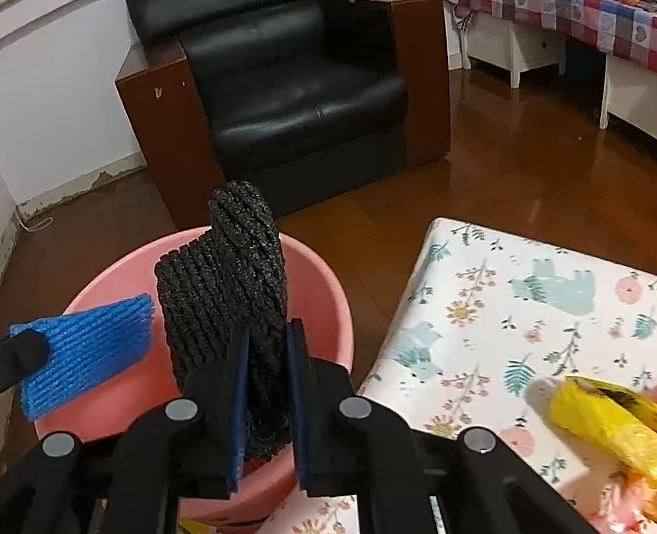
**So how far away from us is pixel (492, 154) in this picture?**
1.27 m.

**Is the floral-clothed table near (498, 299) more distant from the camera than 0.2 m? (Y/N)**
Y.

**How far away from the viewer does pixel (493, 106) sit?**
1.52 m.

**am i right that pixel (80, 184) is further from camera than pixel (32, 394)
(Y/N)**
Y.

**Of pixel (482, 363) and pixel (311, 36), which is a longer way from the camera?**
Pixel (311, 36).

